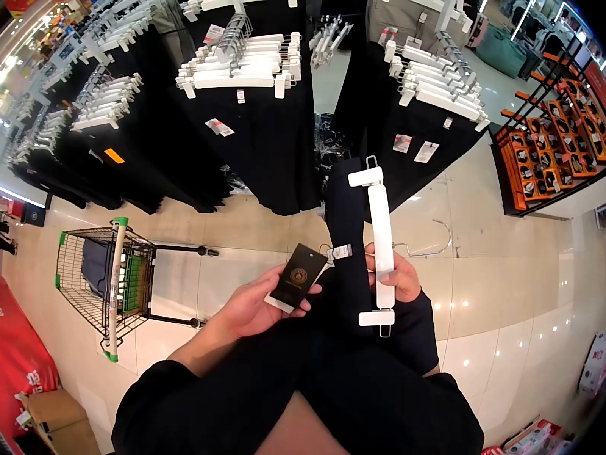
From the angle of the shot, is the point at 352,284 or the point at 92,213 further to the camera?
the point at 92,213

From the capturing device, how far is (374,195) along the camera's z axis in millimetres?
374

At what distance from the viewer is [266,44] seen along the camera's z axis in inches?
19.21

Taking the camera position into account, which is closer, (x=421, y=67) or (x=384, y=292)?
(x=384, y=292)

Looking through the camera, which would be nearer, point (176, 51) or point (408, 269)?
point (408, 269)

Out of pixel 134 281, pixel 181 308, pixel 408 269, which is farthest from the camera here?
pixel 181 308

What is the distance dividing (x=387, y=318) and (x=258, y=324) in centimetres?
21.3

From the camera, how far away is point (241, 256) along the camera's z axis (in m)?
1.618

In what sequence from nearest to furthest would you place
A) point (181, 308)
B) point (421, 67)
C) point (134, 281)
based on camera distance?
point (421, 67) → point (134, 281) → point (181, 308)

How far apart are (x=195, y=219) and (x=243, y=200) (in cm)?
41.0

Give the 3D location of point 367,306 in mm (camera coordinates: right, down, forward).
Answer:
(109, 130, 363)

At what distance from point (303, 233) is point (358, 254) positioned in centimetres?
130.5

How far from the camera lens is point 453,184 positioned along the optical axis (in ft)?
5.125

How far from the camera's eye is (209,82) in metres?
0.455

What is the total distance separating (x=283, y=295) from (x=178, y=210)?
5.196 ft

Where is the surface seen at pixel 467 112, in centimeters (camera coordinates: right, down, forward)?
(43.1, -29.0, 43.5)

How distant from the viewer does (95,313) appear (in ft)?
2.536

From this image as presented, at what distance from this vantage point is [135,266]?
2.966ft

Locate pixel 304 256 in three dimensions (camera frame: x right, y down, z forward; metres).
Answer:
(0.002, 0.042, 0.339)

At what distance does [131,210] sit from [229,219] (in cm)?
96.3

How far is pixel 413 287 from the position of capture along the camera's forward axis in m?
0.333

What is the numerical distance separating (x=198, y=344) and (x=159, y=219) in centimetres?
163.6

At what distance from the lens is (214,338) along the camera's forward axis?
338 mm
